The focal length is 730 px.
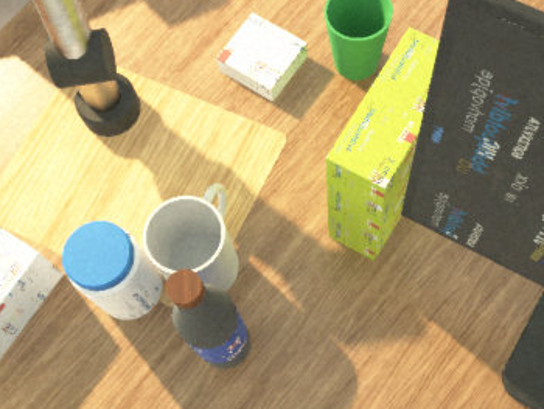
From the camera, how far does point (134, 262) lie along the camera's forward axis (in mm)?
738

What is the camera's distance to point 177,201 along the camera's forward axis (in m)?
0.766

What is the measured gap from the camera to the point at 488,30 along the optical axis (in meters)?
0.422

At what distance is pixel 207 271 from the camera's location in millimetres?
745

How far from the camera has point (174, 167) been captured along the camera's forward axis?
900 mm

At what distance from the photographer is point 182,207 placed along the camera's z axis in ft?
2.568
